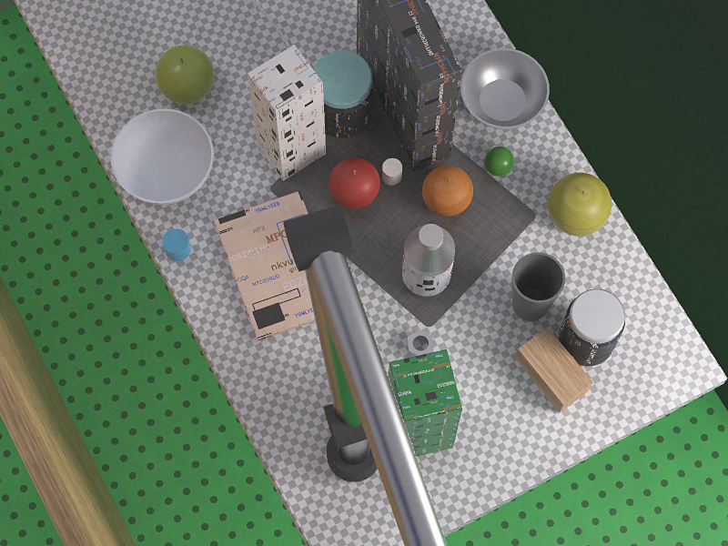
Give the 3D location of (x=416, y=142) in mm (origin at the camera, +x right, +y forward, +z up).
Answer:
(67, 2113, 167)

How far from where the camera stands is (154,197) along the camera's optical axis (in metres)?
2.177

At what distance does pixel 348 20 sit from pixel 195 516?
99.7 centimetres

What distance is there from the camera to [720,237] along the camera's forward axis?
2.569m

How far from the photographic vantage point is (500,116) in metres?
2.227

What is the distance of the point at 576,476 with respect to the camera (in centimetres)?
288.0

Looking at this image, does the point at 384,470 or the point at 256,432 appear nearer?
the point at 384,470

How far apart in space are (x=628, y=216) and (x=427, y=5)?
3.358ft

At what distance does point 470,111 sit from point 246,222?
33.0 cm

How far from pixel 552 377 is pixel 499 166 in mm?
294

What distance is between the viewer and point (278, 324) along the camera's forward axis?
2.121m

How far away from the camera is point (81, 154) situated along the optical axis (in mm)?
3078

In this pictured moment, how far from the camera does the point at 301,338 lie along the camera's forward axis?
6.977 feet

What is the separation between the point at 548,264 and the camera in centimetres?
207.0

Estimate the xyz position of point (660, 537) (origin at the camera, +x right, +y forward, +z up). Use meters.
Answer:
(0.510, 2.845, -0.455)

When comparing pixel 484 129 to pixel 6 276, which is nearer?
pixel 484 129

